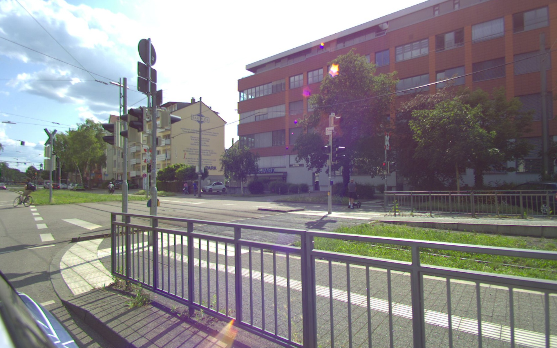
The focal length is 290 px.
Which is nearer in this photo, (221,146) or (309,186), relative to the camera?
(309,186)

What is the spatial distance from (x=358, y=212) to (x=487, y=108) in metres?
13.6

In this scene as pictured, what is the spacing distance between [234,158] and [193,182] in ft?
20.1

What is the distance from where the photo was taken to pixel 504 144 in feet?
63.7

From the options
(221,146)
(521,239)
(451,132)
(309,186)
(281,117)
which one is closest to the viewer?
(521,239)

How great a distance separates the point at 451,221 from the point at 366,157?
16.6m

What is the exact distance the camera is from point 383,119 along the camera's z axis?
2394cm

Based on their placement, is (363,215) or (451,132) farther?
(451,132)

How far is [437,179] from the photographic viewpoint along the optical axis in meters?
23.1

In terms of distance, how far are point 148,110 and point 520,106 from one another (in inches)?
921

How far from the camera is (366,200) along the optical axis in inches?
996

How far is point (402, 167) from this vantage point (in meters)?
24.6

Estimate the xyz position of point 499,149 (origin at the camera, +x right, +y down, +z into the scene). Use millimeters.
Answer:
(12622, -1256, 16177)

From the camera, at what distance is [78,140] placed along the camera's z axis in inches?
2398

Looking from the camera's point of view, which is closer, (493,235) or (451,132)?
(493,235)

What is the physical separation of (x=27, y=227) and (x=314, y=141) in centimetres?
2360

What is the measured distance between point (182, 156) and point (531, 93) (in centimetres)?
5247

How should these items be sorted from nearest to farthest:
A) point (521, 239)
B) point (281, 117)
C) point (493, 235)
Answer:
1. point (521, 239)
2. point (493, 235)
3. point (281, 117)

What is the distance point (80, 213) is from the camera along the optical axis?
1498 cm

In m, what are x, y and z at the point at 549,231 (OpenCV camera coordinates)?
(7.40, 1.52, 7.79)

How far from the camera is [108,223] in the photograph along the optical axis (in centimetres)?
1086

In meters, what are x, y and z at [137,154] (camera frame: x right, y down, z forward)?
(-32.60, -4.20, 68.81)

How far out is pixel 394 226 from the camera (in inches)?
380
